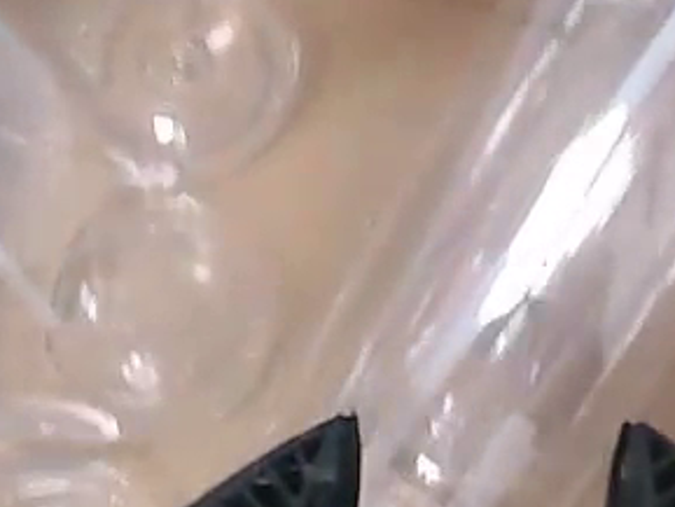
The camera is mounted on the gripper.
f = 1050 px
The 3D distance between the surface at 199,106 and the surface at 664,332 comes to 94 mm.
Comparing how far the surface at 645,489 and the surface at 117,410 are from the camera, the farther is the surface at 117,410.
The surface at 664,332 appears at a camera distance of 177 mm.
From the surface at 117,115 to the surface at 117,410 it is 56 mm.
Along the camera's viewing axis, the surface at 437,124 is 190 mm out.
